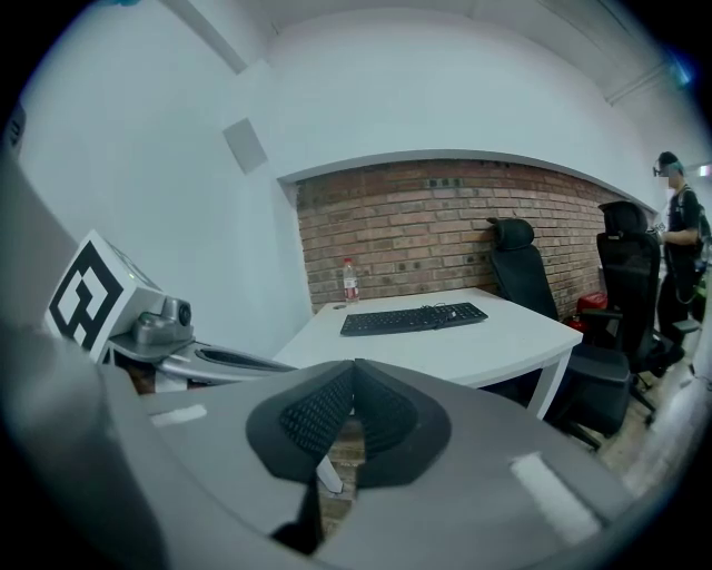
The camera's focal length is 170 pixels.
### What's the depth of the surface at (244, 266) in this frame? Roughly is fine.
The surface at (244, 266) sits about 0.63 metres away.

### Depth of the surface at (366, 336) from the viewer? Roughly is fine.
That's 0.48 metres.

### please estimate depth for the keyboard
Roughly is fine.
About 0.49 metres.

